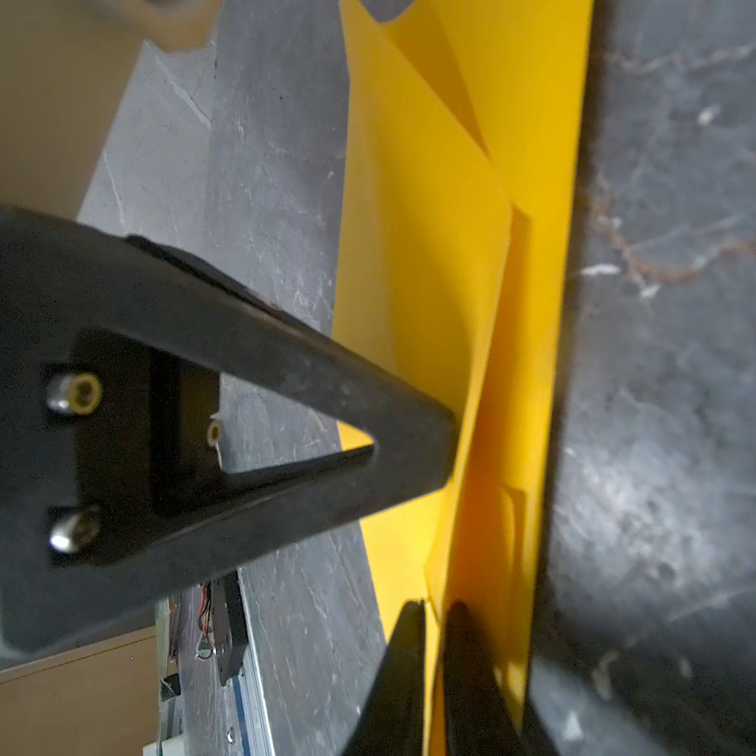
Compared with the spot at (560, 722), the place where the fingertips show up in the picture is higher.
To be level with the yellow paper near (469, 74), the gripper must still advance 4 cm.
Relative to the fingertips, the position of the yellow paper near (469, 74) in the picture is higher.
